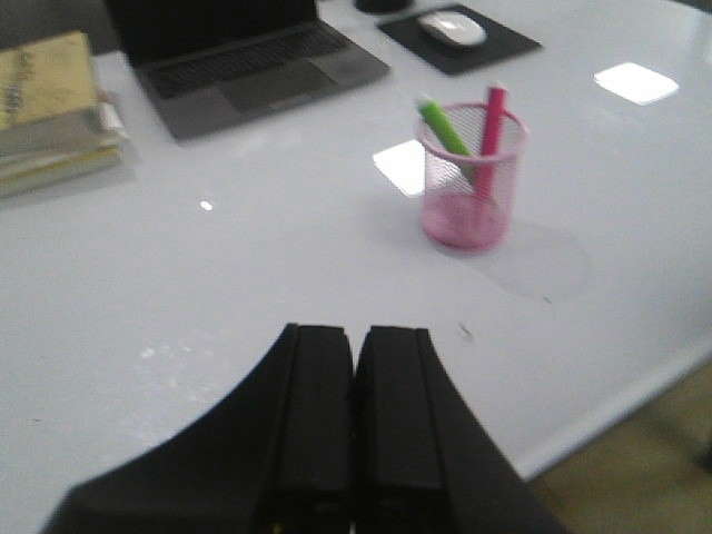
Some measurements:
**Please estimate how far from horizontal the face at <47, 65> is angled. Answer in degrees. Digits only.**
4

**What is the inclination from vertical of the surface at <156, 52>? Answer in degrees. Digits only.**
12

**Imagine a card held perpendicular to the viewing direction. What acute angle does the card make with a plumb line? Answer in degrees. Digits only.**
45

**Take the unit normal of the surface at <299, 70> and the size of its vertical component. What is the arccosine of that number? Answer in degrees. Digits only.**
2

